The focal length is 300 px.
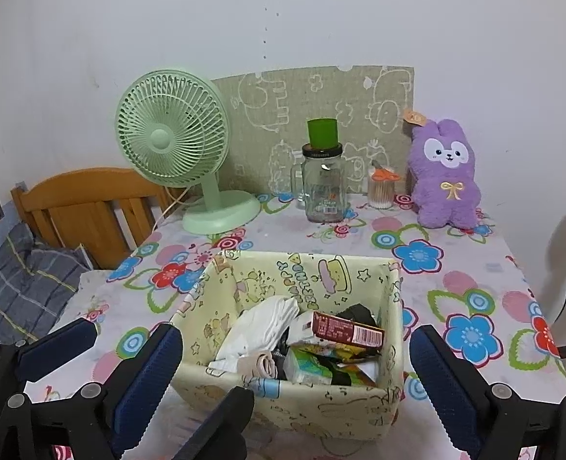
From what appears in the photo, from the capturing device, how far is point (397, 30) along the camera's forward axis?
1.515ft

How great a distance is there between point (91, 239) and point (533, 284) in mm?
1468

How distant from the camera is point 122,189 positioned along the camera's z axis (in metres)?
0.770

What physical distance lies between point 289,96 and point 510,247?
668mm

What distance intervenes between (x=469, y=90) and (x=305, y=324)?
573 millimetres

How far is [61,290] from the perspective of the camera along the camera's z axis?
0.760 meters

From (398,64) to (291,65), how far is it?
21.8cm

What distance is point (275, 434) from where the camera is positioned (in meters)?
0.232

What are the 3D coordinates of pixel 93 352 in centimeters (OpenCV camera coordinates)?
(-27.0, 16.8, 33.4)

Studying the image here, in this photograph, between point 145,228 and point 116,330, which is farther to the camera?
point 145,228

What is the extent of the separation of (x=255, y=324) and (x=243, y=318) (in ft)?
0.109

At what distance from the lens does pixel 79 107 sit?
27.27 inches

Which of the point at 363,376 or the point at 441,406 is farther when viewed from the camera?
the point at 363,376

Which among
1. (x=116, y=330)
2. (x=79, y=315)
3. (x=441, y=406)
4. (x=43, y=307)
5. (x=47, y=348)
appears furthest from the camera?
(x=43, y=307)

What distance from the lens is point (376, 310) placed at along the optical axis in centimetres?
30.8

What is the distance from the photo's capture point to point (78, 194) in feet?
2.714

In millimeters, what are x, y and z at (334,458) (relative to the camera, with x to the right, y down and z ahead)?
(43, 200, 204)

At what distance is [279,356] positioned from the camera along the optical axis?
10.04 inches

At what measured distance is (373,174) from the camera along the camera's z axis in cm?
53.6

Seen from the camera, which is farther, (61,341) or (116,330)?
(116,330)

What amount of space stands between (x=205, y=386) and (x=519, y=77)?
74.9cm

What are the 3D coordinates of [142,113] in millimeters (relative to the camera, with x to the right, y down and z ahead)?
(-230, -191, 425)

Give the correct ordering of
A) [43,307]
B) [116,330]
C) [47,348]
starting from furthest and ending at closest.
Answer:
1. [43,307]
2. [116,330]
3. [47,348]
